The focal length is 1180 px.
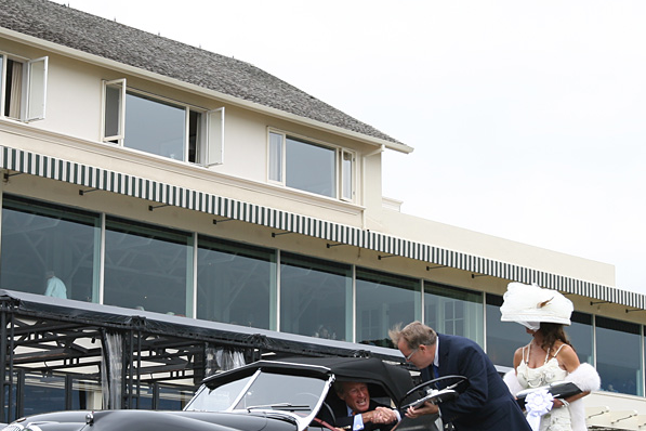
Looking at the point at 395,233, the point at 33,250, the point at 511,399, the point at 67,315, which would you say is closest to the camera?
the point at 511,399

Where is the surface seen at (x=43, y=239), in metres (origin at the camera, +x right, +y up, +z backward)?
(-5.48, -0.47, -22.89)

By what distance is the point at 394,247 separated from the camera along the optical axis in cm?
2870

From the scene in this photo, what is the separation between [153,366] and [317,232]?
8503 mm

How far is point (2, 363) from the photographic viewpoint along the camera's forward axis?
1566 centimetres

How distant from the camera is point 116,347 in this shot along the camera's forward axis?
1716 centimetres

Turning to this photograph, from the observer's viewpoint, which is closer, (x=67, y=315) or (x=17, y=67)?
(x=67, y=315)

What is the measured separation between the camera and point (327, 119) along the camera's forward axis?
32768 mm

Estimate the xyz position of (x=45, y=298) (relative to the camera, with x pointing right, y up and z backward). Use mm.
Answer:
(-3998, -1192, -16790)

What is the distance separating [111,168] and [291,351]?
8937mm

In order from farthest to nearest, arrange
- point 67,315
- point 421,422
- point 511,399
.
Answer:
1. point 67,315
2. point 421,422
3. point 511,399

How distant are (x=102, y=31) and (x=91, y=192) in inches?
333

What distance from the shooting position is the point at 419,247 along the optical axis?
29380 mm

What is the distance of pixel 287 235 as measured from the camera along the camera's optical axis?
89.9 feet

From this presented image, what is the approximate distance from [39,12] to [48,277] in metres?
9.36

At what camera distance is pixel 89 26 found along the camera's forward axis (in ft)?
101

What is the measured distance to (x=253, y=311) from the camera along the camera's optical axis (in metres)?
26.5

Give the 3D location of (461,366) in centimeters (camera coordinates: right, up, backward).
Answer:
(88, -97, -759)

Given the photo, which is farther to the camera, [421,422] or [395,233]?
[395,233]

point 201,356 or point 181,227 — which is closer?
point 201,356

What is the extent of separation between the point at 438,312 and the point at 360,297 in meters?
3.01

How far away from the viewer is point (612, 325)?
36.6m

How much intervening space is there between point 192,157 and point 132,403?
12494 millimetres
